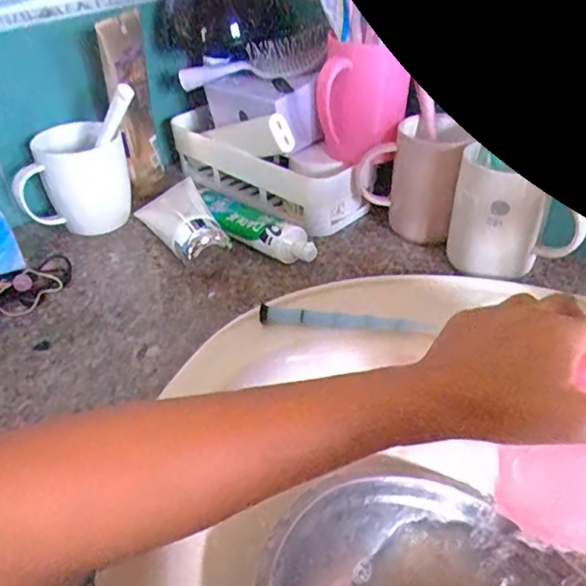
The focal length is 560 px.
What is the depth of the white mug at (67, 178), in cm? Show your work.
Edge pixels: (12, 183), (131, 184)
True size parallel to the image plane ≈ 12.6 cm
Size in the image = √((131 − 12)² + (184 − 183)²) = 119 px
Depth = focal length × true size / size in the image = 560 × 12.6 / 119 = 59.3 cm
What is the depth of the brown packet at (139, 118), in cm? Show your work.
Edge pixels: (115, 16), (147, 197)
True size parallel to the image plane ≈ 19.9 cm
Size in the image = √((147 − 115)² + (197 − 16)²) = 184 px
Depth = focal length × true size / size in the image = 560 × 19.9 / 184 = 60.6 cm
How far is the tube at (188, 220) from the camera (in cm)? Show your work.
Edge pixels: (185, 178), (230, 248)
True size parallel to the image plane ≈ 8.6 cm
Size in the image = √((230 − 185)² + (248 − 178)²) = 83 px
Depth = focal length × true size / size in the image = 560 × 8.6 / 83 = 58.0 cm
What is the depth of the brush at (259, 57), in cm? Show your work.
Edge pixels: (181, 86), (327, 45)
True size parallel to the image plane ≈ 16.0 cm
Size in the image = √((327 − 181)² + (86 − 45)²) = 152 px
Depth = focal length × true size / size in the image = 560 × 16.0 / 152 = 58.9 cm
